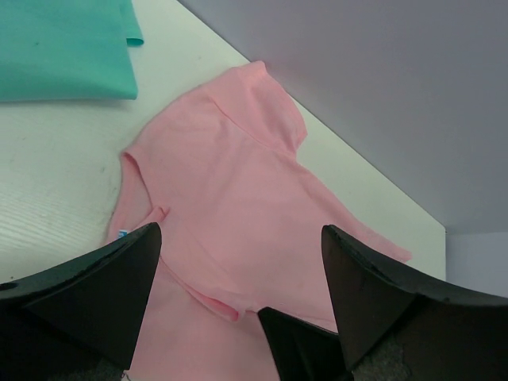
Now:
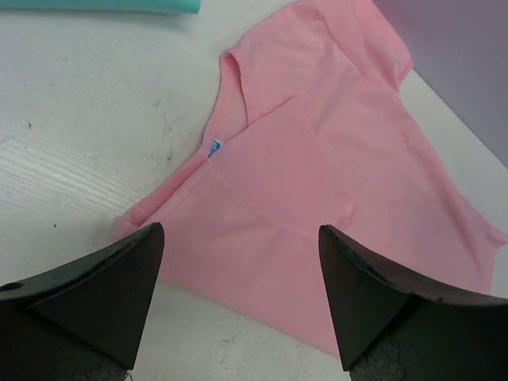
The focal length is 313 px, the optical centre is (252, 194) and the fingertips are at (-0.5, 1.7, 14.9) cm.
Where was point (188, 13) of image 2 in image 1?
[125, 99]
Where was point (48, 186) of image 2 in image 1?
[5, 244]
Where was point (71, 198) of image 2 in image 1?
[27, 253]
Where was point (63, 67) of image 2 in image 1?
[21, 145]
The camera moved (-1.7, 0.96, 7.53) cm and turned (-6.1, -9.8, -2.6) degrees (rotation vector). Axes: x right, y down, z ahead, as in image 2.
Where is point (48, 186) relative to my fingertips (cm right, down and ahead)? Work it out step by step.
In image 1: (5, 244)
Lens distortion: small
Without the rotation = (5, 244) rotated by (6.1, 9.8, 2.6) degrees = (83, 198)
Parallax in x = 83 - 48 = 35 px
Pixels from centre = 83 - 252 = -169 px
Depth = (focal length × move right - pixels from centre × move ahead) / parallax = (313 × (-1.7) - (-169) × 7.53) / 35 = (-532.1 - (-1272.57)) / 35 = 740.47 / 35 = 21.2 cm
Right of the camera ≈ -14.1 cm
Down from the camera ≈ -0.5 cm
Offset = (right, down, depth) - fingertips = (-14.1, -0.5, 21.2) - (-0.5, 1.7, 14.9) = (-13.6, -2.2, 6.3) cm
Between the fingers? no
